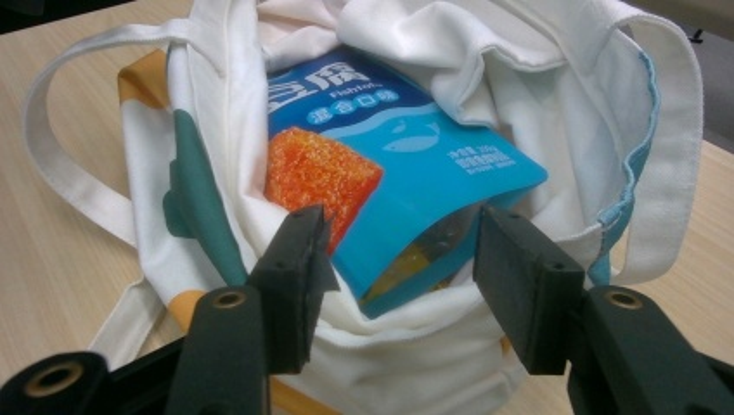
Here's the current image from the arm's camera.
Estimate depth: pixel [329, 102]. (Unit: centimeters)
about 21.9 cm
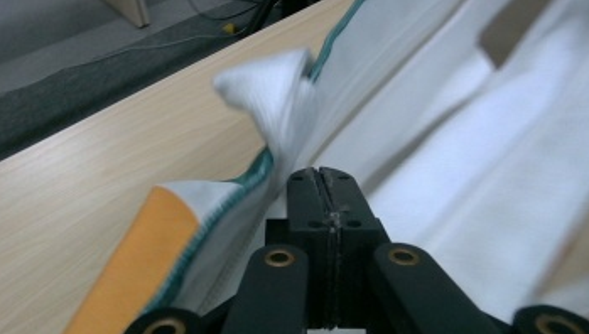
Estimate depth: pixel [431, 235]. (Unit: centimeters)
about 25.0 cm
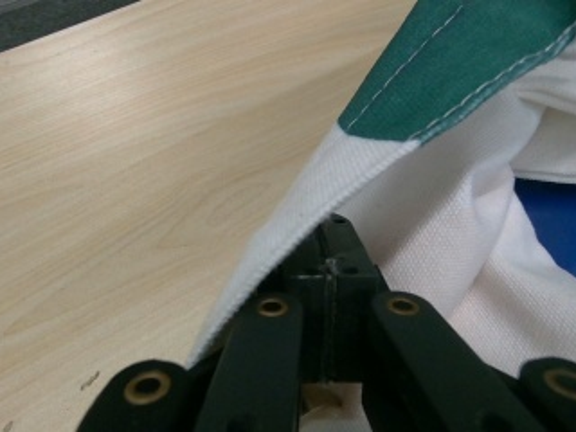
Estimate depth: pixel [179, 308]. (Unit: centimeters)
about 16.7 cm
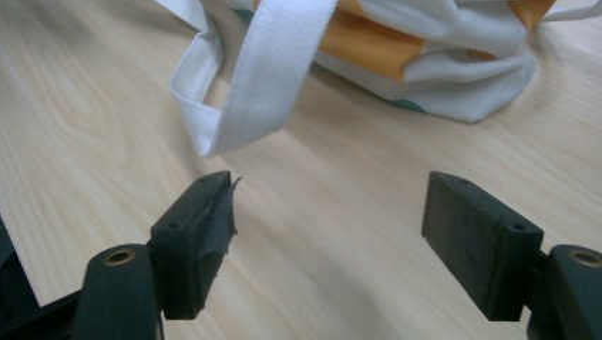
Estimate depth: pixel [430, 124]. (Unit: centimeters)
about 19.2 cm
